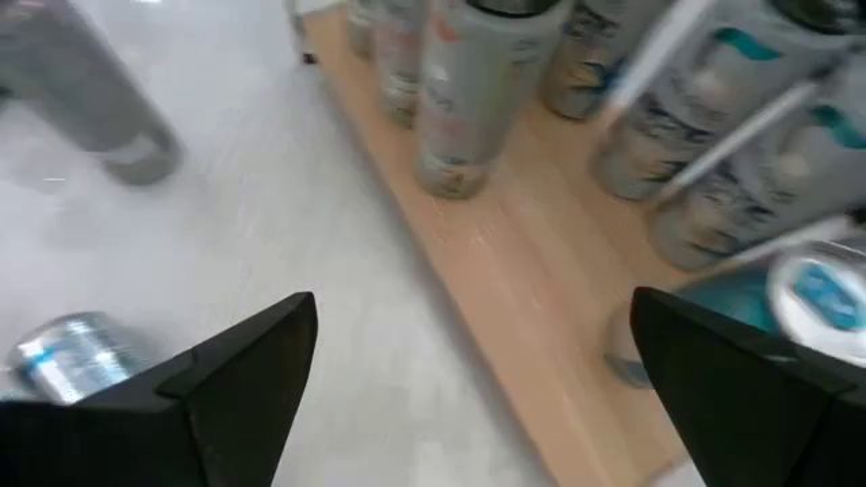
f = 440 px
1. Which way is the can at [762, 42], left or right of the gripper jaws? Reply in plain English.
To line up with the can at [762, 42], the gripper must shift right.
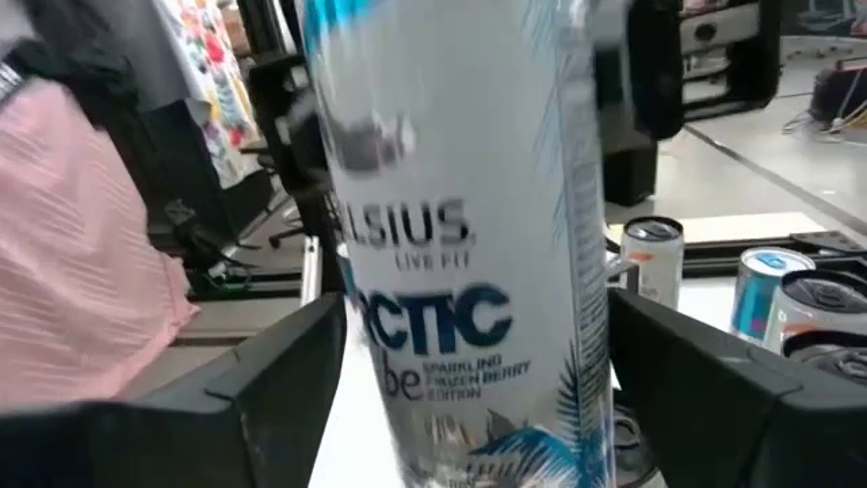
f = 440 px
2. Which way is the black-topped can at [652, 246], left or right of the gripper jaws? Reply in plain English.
To line up with the black-topped can at [652, 246], the gripper must shift right.
